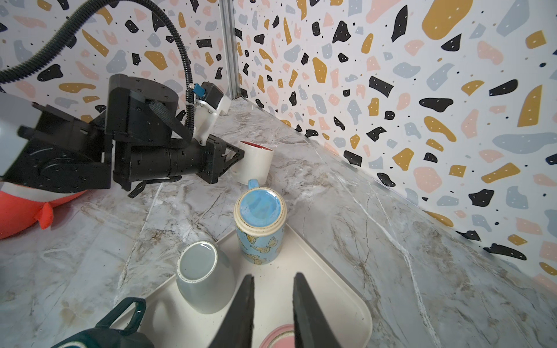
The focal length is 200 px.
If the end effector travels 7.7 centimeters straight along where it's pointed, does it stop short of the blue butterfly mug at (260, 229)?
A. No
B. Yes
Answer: B
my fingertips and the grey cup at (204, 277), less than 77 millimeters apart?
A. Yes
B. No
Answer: B
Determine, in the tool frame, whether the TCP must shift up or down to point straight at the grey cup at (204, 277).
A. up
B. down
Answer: B
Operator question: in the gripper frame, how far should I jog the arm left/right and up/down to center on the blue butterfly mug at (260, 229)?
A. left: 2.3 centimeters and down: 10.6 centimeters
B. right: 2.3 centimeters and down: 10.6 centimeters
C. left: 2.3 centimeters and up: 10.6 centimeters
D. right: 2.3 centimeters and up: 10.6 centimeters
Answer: A
